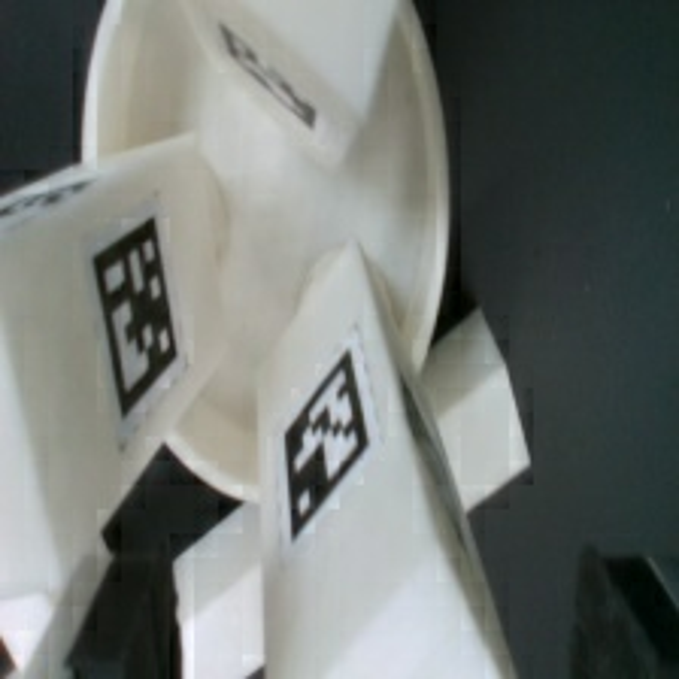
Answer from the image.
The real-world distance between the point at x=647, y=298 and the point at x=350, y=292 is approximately 11.7 centimeters.
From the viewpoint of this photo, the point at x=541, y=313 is 17.2 centimeters away.
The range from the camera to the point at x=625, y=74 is 15.6 centimeters.
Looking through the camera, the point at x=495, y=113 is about 15.8 centimeters away.
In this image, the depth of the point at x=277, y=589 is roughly 9.6 centimeters.
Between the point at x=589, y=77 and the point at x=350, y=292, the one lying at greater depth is the point at x=589, y=77.
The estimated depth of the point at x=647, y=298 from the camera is 17.1 centimeters.
